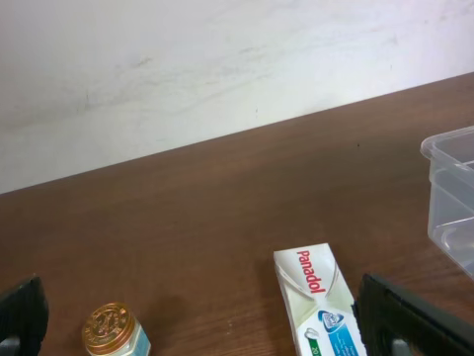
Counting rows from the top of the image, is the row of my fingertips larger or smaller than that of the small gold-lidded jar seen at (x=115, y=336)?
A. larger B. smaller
B
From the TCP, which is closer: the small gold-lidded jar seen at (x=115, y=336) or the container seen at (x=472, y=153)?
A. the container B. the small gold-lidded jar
B
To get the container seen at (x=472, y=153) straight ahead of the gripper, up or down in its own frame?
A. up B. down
B
